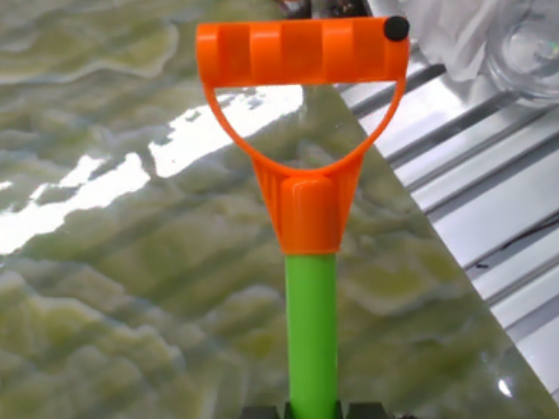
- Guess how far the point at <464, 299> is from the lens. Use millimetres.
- 368mm.
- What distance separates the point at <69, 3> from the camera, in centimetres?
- 45.6cm.
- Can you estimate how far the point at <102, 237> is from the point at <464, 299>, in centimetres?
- 20.4cm.
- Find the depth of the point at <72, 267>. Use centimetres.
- 38.8cm.
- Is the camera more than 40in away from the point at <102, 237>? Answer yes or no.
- No.
